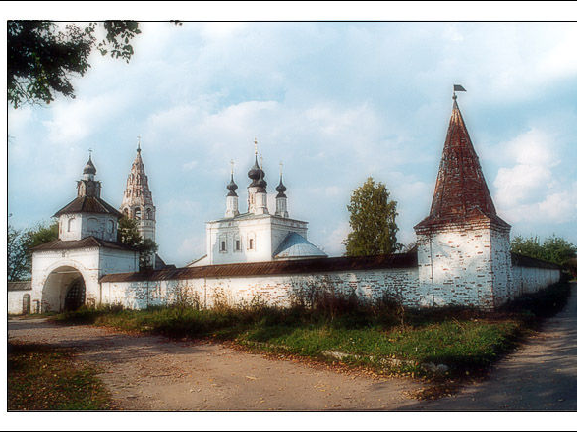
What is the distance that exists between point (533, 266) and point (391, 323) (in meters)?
5.40

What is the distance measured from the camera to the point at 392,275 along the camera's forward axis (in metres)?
10.4

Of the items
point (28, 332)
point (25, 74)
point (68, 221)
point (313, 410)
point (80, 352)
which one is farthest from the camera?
point (68, 221)

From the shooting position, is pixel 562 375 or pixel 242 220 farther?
pixel 242 220

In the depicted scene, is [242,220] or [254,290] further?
[242,220]

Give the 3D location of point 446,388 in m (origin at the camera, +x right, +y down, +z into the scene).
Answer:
(1.80, 1.97, 5.17)

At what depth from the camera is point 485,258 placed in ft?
29.8

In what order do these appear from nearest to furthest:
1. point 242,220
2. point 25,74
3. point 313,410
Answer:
point 313,410
point 25,74
point 242,220

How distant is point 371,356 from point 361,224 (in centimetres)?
1528

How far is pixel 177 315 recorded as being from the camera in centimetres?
1202

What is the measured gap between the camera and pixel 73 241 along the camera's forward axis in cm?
1974

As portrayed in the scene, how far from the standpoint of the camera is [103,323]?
45.6ft

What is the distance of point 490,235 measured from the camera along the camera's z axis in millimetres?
9145

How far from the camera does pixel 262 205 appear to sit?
33.1 meters

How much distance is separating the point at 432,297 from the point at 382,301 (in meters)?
1.10

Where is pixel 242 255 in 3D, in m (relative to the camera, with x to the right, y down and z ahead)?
(-3.26, 2.82, 32.32)

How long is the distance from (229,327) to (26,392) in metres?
5.18

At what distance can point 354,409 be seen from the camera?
4.78 metres

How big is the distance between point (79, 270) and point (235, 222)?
49.9 ft

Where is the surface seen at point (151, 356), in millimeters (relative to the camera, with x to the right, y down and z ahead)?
(-2448, 2529, 8226)

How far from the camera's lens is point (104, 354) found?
27.8 feet

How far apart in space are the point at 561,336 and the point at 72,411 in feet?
23.3

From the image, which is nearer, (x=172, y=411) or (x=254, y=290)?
(x=172, y=411)
